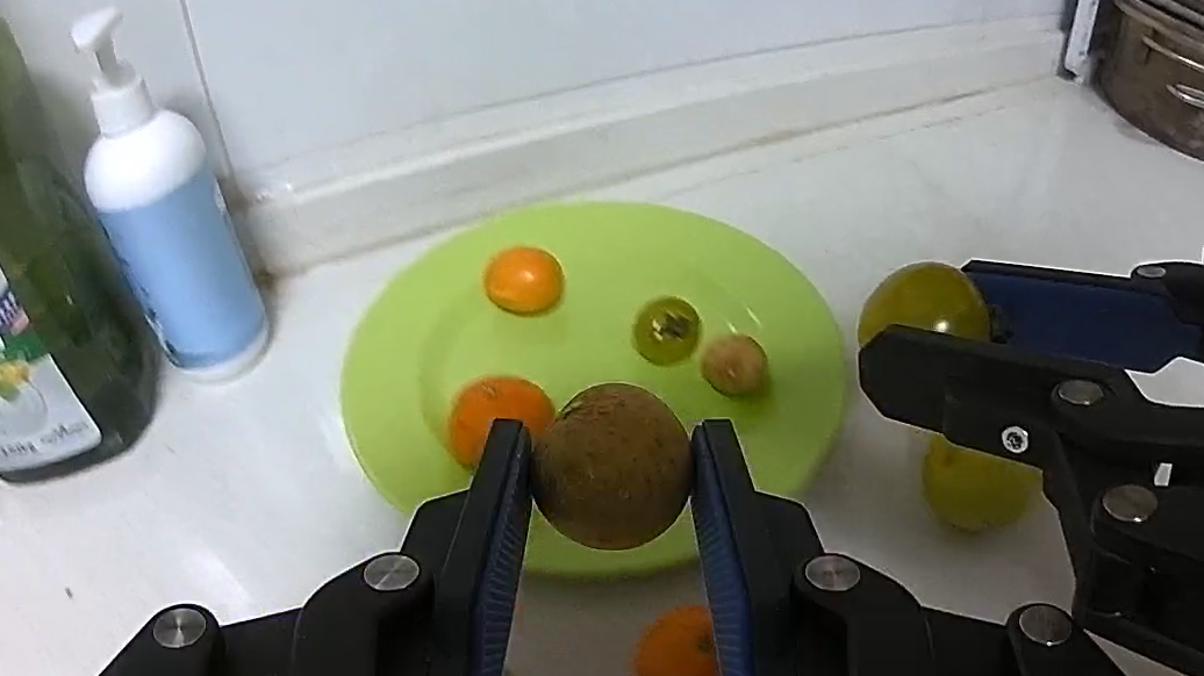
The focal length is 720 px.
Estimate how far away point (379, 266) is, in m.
0.390
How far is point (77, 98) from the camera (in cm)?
28.8
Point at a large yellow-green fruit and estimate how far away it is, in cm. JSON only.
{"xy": [931, 294], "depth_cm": 13.4}
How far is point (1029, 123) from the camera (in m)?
0.516
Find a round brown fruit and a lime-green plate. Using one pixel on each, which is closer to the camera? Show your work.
Round brown fruit: at (615, 473), depth ≈ 10.7 cm
Lime-green plate: at (428, 337), depth ≈ 32.5 cm
Compare the depths: 10.7 < 32.5
Closer to the camera: round brown fruit
